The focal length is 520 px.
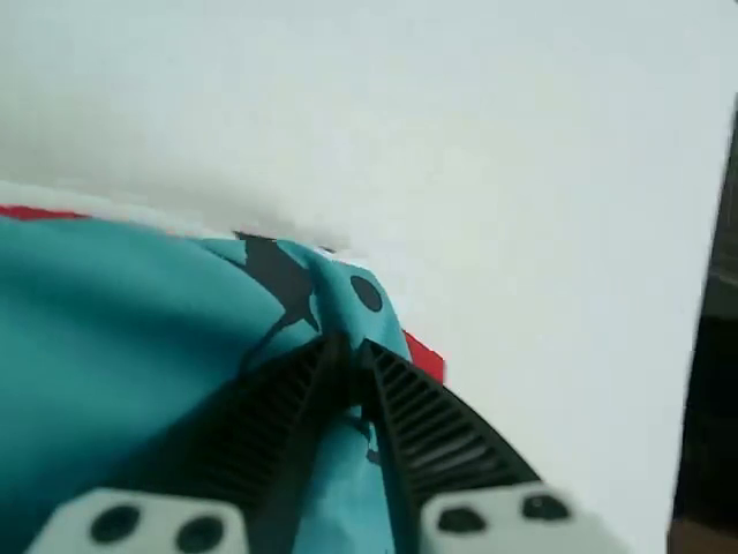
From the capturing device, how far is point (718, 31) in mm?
284

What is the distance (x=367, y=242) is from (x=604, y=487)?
0.173m

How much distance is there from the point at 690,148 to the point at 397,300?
0.639 feet

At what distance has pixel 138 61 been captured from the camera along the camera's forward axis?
14.4 cm

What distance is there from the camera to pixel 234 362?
123 millimetres

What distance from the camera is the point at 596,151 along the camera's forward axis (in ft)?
0.784

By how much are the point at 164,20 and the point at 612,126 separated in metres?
0.195

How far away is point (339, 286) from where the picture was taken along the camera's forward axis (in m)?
0.139

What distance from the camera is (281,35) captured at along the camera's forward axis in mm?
163

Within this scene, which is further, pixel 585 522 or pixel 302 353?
pixel 302 353

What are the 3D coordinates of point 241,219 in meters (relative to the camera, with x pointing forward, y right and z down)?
(0.159, -0.043, -0.018)

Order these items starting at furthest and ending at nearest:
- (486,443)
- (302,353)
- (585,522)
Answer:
(302,353), (486,443), (585,522)

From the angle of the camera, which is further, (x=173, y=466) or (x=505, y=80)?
(x=505, y=80)

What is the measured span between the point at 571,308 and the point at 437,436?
0.157m

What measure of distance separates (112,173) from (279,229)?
0.049m

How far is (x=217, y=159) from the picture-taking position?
0.155 metres

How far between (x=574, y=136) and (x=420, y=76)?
0.274 feet

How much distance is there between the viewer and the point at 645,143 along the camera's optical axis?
0.839 feet

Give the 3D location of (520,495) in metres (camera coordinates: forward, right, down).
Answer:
(0.079, 0.021, 0.033)

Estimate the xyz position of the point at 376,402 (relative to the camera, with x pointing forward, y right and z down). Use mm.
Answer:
(114, -1, 27)

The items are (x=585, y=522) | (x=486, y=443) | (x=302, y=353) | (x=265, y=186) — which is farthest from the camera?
(x=265, y=186)

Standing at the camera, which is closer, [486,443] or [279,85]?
[486,443]

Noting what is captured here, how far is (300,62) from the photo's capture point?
6.57 inches
